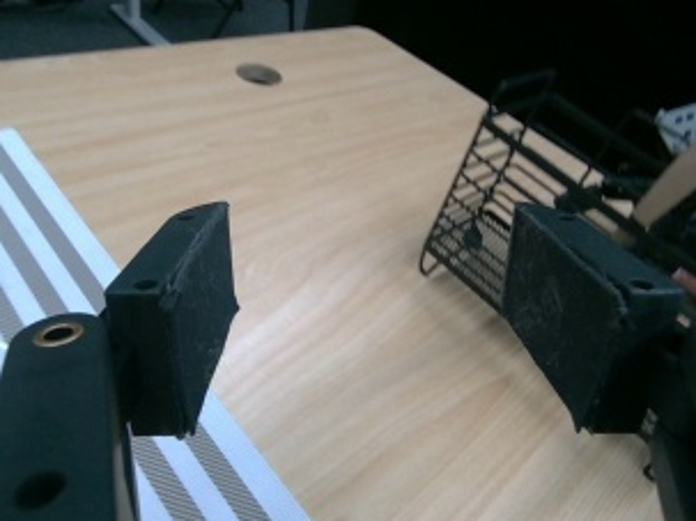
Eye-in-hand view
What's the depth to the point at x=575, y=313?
Approximately 85 millimetres
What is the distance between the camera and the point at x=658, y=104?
Approximately 971 millimetres
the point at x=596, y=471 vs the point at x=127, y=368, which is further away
The point at x=596, y=471
